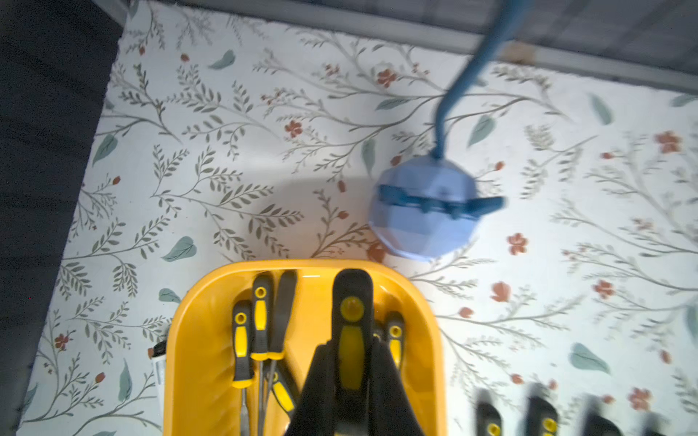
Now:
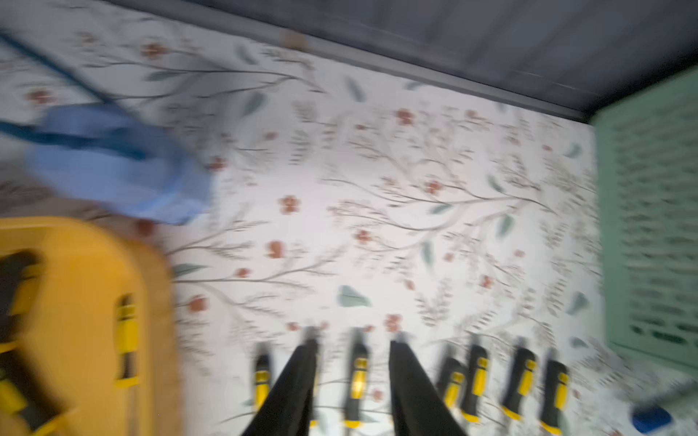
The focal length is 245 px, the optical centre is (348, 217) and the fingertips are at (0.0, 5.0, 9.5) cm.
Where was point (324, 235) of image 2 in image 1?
[556, 282]
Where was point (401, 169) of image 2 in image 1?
[661, 210]
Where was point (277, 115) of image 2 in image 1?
[506, 142]
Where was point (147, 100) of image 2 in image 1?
[379, 129]
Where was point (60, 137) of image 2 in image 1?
[427, 200]
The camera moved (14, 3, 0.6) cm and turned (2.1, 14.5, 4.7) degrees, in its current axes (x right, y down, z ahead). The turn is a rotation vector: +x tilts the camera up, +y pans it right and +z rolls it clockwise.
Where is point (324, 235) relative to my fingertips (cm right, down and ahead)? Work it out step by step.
Match in image 1: (556, 282)
Lens distortion: small
With the camera's turn undone = (556, 282) rotated by (-2.1, -14.5, -4.7) degrees = (472, 268)
Disparity in x = 472 - 324 = 148 px
Pixels from centre = 472 - 348 = 124 px
Depth = (focal length * move right - pixels from centre * move ahead) / disparity = (245 * 14 - 124 * 0.6) / 148 = (3430 - 74.4) / 148 = 3355.6 / 148 = 22.7 cm
Right of the camera = (x - centre x) * depth / focal length = (324 - 348) * 22.7 / 245 = -2.2 cm
Down from the camera = (y - centre y) * depth / focal length = (235 - 217) * 22.7 / 245 = 1.7 cm
Offset = (right, down, depth) - fingertips = (-2.2, 1.7, 22.7) - (0.0, 5.0, 9.5) = (-2.2, -3.3, 13.2) cm
Between the fingers? no
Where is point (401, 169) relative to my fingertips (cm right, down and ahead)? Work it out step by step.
Match in image 1: (661, 210)
Lens distortion: small
With the camera's turn undone = (661, 210) rotated by (-2.1, -14.5, -4.7) degrees = (534, 202)
Disparity in x = 534 - 401 = 133 px
Pixels from centre = 534 - 348 = 186 px
Depth = (focal length * move right - pixels from centre * move ahead) / disparity = (245 * 14 - 186 * 0.6) / 133 = (3430 - 111.6) / 133 = 3318.4 / 133 = 25.0 cm
Right of the camera: about 5.5 cm
Down from the camera: about -4.6 cm
Offset = (right, down, depth) - fingertips = (5.5, -4.6, 25.0) - (0.0, 5.0, 9.5) = (5.5, -9.6, 15.5) cm
Between the fingers? no
